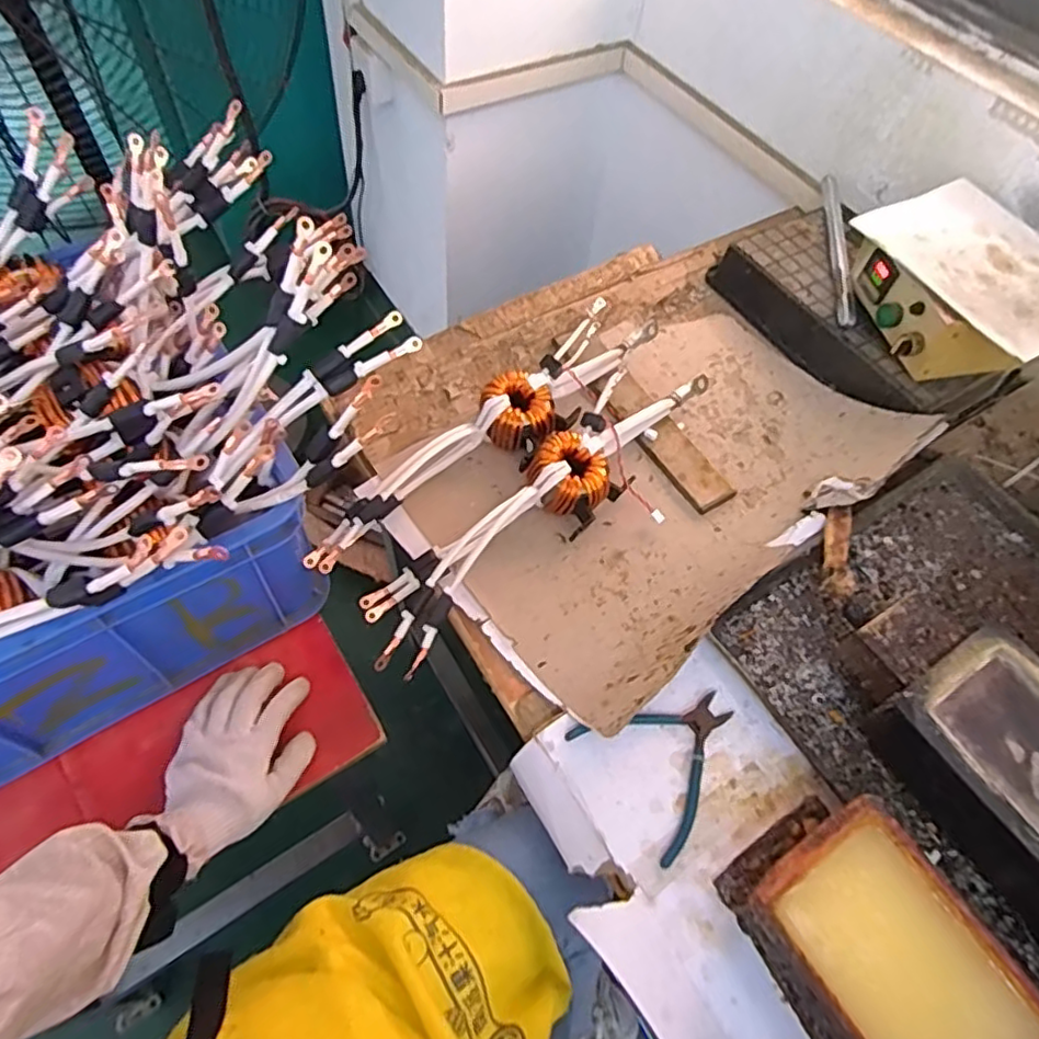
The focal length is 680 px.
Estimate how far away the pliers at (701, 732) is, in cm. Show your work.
Edges: (570, 728), (672, 865)
Real size parallel to the image plane ≈ 14.9 cm
Apparent size = √((672 - 570)² + (865 - 728)²) = 171 px
Distance from the camera = focal length · real size / apparent size = 680 · 14.9 / 171 = 59.3 cm
